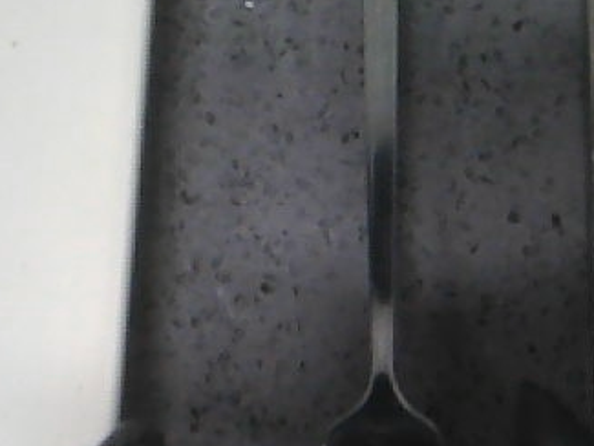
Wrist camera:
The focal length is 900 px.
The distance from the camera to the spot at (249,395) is 19.1cm.
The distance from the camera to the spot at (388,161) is 19.4cm.
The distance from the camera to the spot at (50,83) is 19.8cm.
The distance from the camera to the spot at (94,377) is 19.0cm.
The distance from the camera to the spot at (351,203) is 19.5cm.
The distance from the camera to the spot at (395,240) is 19.3cm.
